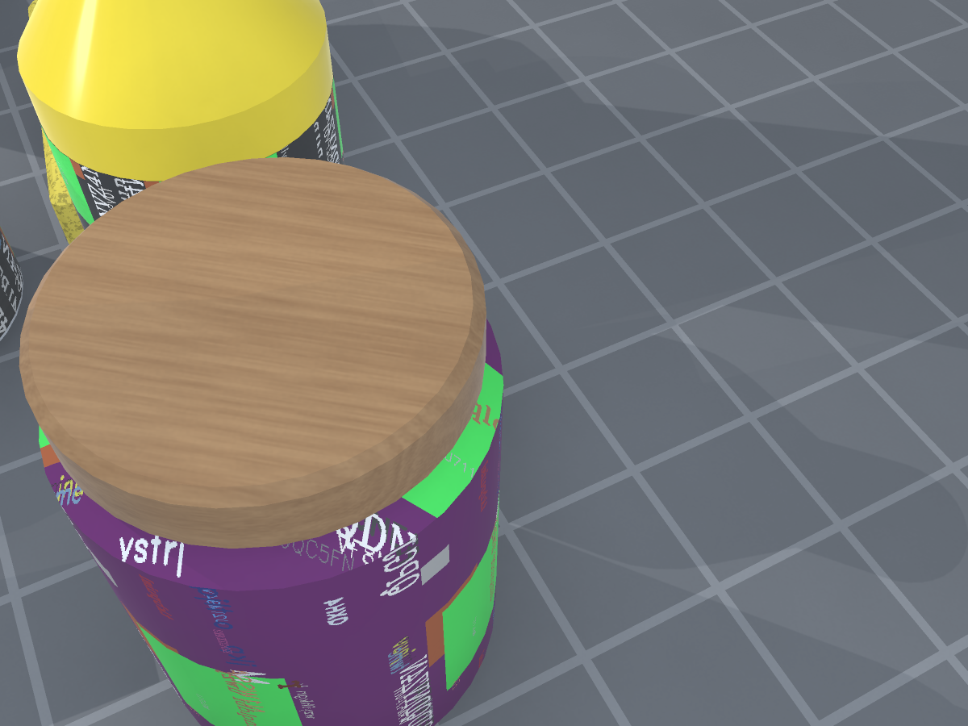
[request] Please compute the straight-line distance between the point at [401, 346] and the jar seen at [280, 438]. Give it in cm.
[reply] Approximately 2.3 cm.
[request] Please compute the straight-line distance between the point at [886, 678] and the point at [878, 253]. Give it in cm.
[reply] Approximately 13.8 cm.
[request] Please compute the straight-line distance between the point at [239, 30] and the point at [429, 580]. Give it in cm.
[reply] Approximately 11.6 cm.
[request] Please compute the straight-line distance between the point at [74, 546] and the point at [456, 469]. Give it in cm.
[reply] Approximately 13.7 cm.
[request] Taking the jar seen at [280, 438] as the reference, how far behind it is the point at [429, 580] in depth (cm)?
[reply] Approximately 2.8 cm.
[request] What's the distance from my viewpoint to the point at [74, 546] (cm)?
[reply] Approximately 24.9 cm.
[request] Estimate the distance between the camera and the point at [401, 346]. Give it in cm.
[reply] Approximately 14.8 cm.
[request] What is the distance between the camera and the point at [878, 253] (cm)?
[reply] Approximately 31.4 cm.
